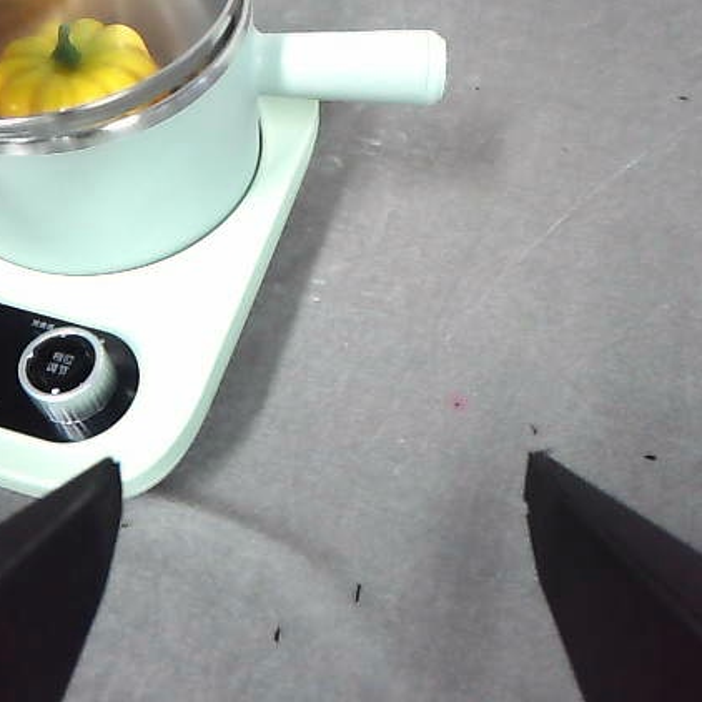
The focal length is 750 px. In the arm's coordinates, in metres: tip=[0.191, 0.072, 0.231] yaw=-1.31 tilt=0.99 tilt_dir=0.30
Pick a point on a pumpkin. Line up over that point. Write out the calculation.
Pumpkin: pixel (72, 67)
Where the gripper would land: (353, 690)
Error right in the image: about -0.116 m
Error up in the image: about 0.228 m
Image right, in the arm's axes = (cos(yaw), sin(yaw)) = (cos(-1.31), sin(-1.31)) = (0.258, -0.966)
Image up, in the arm's axes = (-sin(yaw), cos(yaw)) = (0.966, 0.258)
Move = error right * image right + error up * image up = -0.116 * (0.258, -0.966) + 0.228 * (0.966, 0.258) = (0.190, 0.171) m
New position = tip + move = (0.191, 0.072) + (0.190, 0.171) = (0.381, 0.243) m
Length of the move = sqrt(0.190^2 + 0.171^2) = 0.256 m
Lined up before moving (within 0.02 m)? 0.256 >= 0.02, so no
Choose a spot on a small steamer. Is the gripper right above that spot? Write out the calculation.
Small steamer: pixel (110, 172)
Where the gripper would land: (353, 690)
Error right in the image: about -0.086 m
Error up in the image: about 0.158 m
Image right, in the arm's axes = (cos(yaw), sin(yaw)) = (cos(-1.31), sin(-1.31)) = (0.258, -0.966)
Image up, in the arm's axes = (-sin(yaw), cos(yaw)) = (0.966, 0.258)
Move = error right * image right + error up * image up = -0.086 * (0.258, -0.966) + 0.158 * (0.966, 0.258) = (0.130, 0.124) m
New position = tip + move = (0.191, 0.072) + (0.130, 0.124) = (0.321, 0.196) m
Length of the move = sqrt(0.130^2 + 0.124^2) = 0.180 m
Lined up (within 0.02 m)? 0.180 >= 0.02, so no
